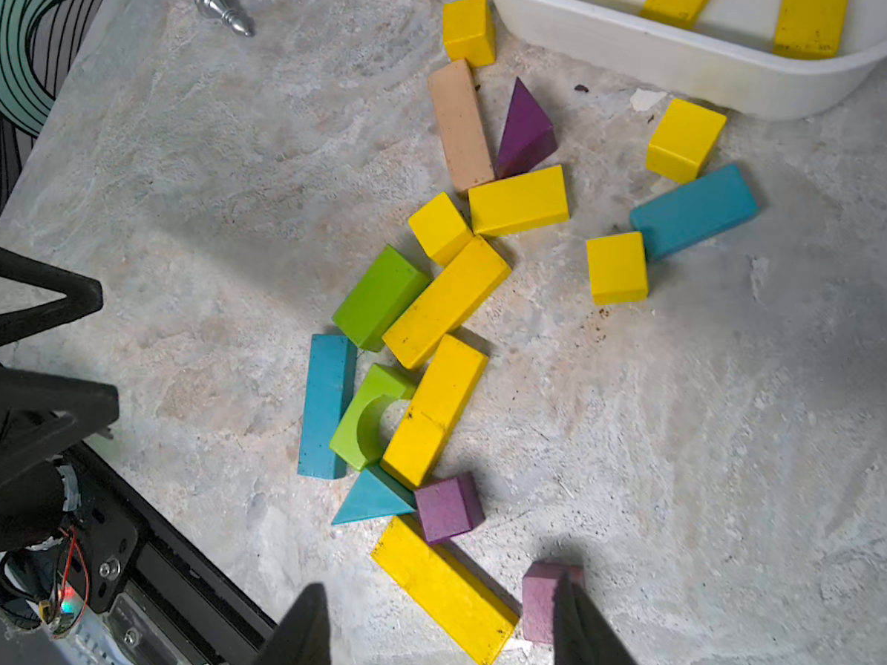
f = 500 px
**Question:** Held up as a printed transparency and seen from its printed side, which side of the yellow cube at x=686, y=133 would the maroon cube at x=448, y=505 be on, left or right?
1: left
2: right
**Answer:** 1

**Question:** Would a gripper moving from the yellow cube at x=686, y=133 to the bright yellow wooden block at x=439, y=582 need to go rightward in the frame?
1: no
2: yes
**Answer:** 1

